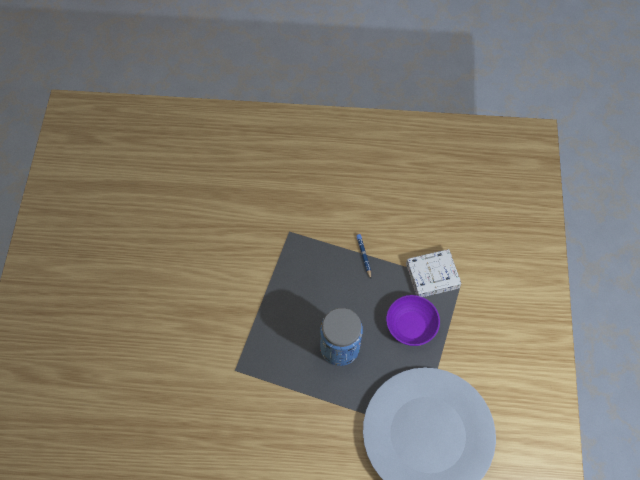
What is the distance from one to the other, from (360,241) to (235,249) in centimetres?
26.6

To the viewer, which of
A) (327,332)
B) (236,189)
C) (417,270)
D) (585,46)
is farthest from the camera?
(585,46)

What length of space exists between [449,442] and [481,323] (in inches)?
9.98

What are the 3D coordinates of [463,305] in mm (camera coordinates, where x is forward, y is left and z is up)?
(1584, -295, -135)

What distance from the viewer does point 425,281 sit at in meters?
1.57

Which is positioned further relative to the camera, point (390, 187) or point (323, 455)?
point (390, 187)

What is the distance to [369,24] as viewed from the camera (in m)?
2.67

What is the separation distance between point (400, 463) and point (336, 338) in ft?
0.88

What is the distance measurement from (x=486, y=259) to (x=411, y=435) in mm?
410

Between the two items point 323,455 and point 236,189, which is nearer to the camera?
point 323,455

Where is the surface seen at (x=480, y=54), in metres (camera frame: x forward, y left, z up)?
(2.613, -0.544, 0.629)

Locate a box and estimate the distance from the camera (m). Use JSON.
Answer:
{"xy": [433, 273], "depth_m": 1.583}

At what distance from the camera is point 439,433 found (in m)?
1.47

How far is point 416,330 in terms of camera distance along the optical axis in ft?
5.10

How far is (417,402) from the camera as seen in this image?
1492 millimetres

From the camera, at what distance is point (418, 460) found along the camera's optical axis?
1444mm

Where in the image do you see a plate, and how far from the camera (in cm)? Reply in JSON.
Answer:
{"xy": [429, 428], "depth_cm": 147.0}

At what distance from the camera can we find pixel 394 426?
147.2 cm

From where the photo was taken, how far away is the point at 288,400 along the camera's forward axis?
149.8cm
